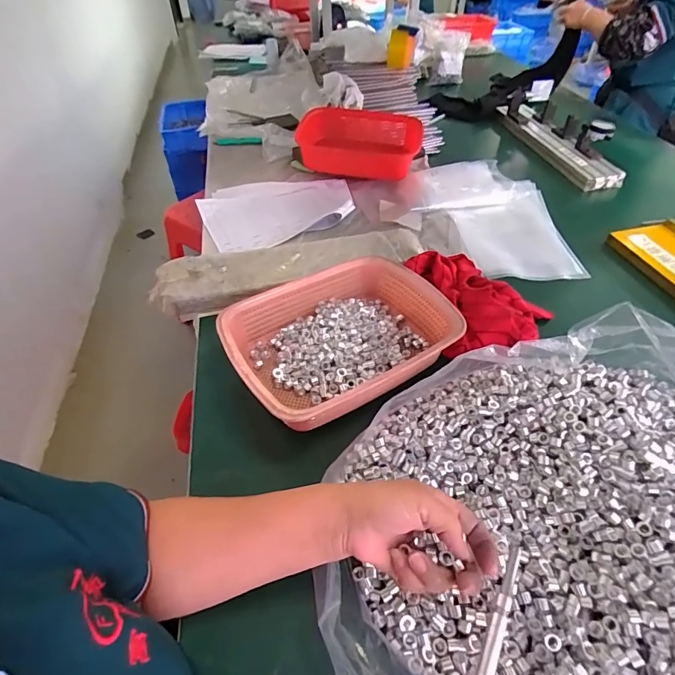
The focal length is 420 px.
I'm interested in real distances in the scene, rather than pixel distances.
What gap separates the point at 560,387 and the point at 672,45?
48.25 inches

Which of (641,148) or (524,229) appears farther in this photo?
(641,148)

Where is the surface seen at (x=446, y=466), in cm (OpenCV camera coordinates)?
(11.8, 14.0, 44.8)

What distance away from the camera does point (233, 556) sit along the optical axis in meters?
0.35

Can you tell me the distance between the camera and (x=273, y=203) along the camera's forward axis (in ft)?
2.86

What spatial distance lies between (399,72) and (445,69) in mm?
354

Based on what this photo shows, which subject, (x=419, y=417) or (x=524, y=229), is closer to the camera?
(x=419, y=417)

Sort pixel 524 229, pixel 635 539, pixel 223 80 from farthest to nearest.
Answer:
pixel 223 80 → pixel 524 229 → pixel 635 539

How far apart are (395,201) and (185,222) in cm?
75.1

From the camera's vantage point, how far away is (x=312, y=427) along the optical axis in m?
0.50

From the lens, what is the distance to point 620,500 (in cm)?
39.8

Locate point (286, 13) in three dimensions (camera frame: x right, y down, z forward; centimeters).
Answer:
(-26.6, -169.2, 216.6)

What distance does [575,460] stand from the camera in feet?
1.41

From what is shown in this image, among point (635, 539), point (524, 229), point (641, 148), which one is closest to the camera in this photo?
point (635, 539)

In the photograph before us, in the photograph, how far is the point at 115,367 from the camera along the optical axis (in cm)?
156.7

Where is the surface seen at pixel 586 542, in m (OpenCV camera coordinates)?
(0.235, 0.194, 0.392)

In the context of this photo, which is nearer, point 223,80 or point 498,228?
point 498,228

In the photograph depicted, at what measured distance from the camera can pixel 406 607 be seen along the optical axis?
374 mm

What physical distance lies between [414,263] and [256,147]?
648mm

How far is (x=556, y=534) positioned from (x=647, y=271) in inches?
22.21

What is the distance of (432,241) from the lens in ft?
2.69

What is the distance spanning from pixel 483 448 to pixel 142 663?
14.12 inches

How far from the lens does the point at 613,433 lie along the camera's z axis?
0.43m
